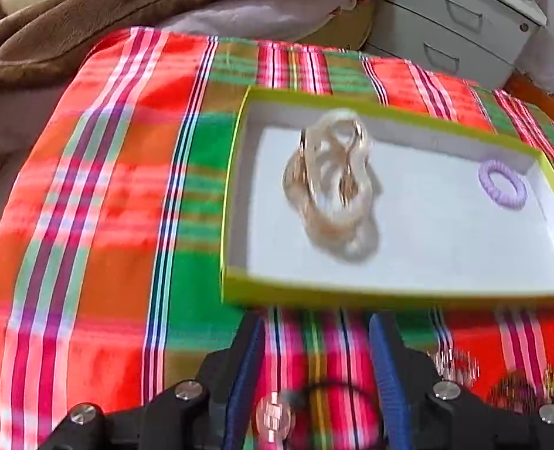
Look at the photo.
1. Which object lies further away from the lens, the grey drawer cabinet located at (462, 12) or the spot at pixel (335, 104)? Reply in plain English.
Of the grey drawer cabinet located at (462, 12) and the spot at pixel (335, 104), the camera is farther from the grey drawer cabinet located at (462, 12).
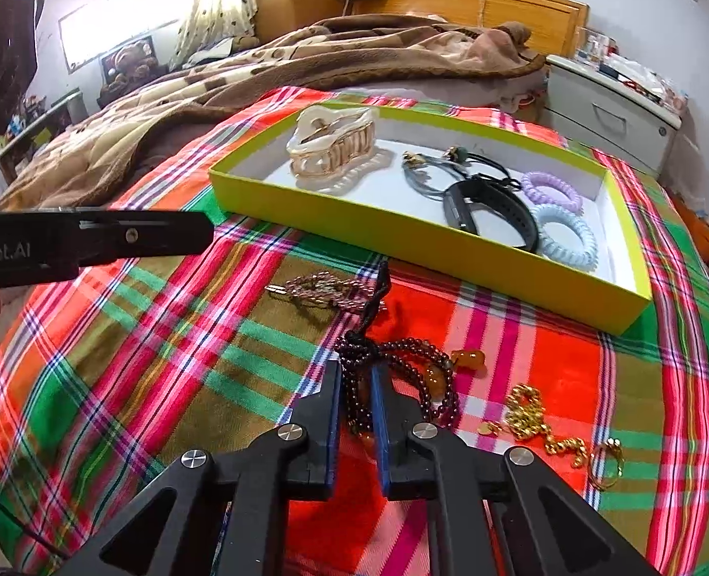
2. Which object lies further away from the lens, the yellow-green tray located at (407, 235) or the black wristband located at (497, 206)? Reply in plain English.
Of the yellow-green tray located at (407, 235) and the black wristband located at (497, 206), the camera is farther from the black wristband.
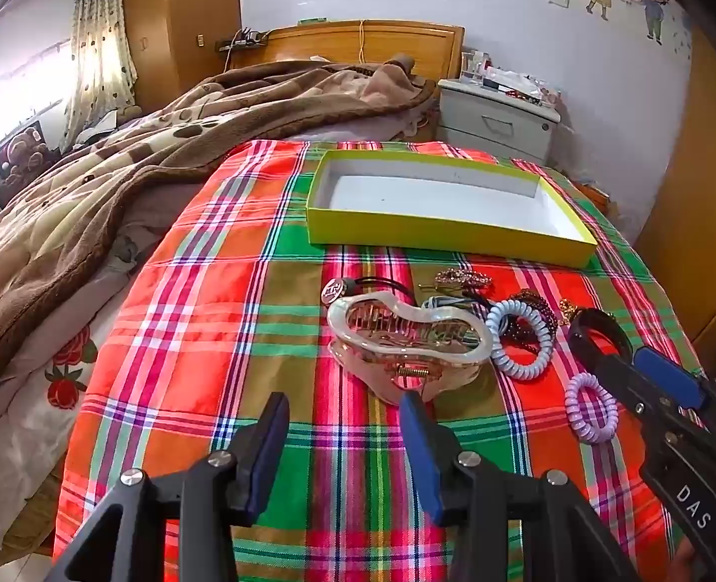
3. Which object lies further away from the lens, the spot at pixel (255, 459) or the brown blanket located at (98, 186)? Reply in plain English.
Of the spot at pixel (255, 459) and the brown blanket located at (98, 186), the camera is farther from the brown blanket located at (98, 186).
